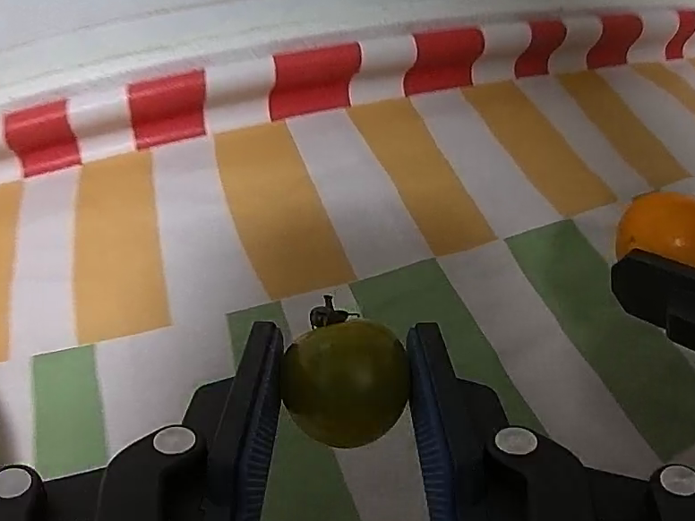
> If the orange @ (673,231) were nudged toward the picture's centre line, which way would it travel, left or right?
left
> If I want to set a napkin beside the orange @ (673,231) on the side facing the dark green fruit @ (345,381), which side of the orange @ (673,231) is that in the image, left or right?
left
